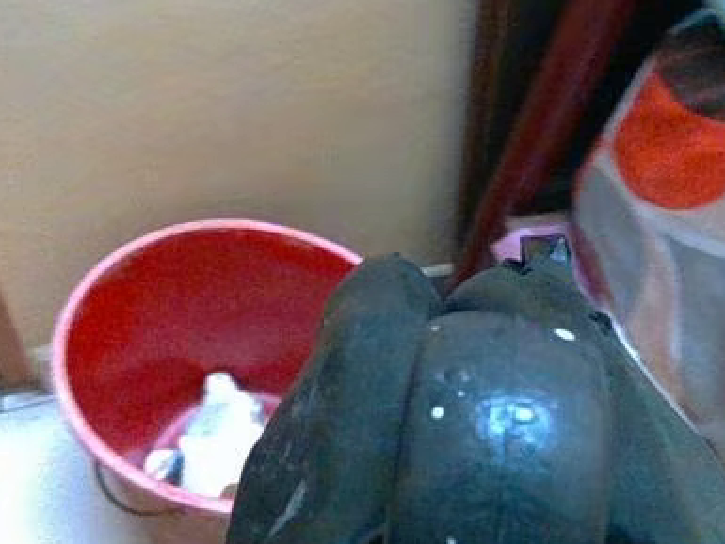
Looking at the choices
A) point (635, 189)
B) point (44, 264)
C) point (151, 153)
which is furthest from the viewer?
point (44, 264)

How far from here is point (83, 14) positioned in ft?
1.79

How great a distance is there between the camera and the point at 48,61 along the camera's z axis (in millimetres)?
570

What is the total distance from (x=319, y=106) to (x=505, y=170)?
0.17 m

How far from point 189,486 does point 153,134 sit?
1.129 ft

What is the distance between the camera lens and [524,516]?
5.6cm

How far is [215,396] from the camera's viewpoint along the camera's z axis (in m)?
0.82

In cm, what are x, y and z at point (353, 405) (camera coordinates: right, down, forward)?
(-0.1, 1.1, 6.4)

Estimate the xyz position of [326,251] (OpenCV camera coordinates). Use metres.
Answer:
(-0.032, -0.020, 0.705)

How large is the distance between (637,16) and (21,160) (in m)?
0.50

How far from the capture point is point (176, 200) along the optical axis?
2.365 feet

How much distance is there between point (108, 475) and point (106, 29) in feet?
1.09

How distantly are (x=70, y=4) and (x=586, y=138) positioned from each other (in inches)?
15.99

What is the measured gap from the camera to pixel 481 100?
2.193 ft

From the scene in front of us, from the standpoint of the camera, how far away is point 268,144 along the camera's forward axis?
69.5 cm

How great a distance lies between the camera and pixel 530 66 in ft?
2.06

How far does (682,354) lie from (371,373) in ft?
1.71

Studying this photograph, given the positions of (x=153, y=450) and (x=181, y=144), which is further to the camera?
(x=153, y=450)

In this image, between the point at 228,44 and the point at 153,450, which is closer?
the point at 228,44

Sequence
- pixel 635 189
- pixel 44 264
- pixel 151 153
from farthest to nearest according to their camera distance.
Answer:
pixel 44 264, pixel 151 153, pixel 635 189

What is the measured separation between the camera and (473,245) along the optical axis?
2.451 ft

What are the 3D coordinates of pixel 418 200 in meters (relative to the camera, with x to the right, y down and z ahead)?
(0.062, -0.078, 0.826)

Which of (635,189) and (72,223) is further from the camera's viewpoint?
(72,223)
